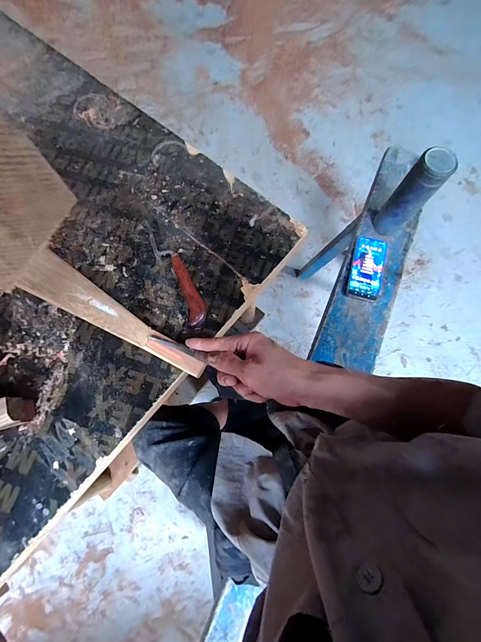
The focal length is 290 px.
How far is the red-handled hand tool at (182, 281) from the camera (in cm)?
46.1
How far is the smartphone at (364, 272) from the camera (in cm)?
72.9
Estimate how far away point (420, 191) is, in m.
0.635
